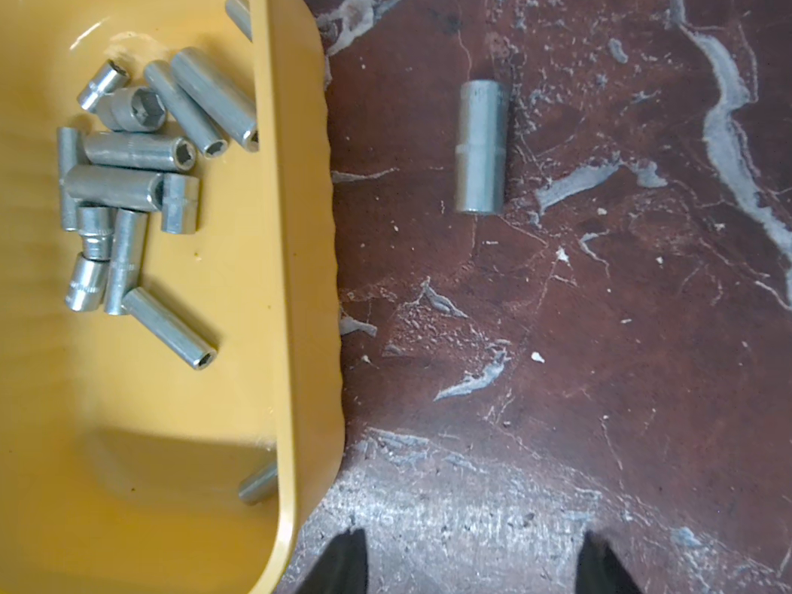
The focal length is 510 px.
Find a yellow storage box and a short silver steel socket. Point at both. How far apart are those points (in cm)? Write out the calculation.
Yellow storage box: pixel (81, 452), depth ≈ 24.6 cm
Short silver steel socket: pixel (152, 313), depth ≈ 23.2 cm
Gap across the image ≈ 7.7 cm
Depth gap = 24.6 - 23.2 = 1.4 cm
Total distance = √(gap across the image² + depth gap²) = √(7.7² + 1.4²) = 7.8 cm
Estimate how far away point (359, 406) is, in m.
0.228
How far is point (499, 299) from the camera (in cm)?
21.2
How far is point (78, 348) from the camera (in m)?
0.248
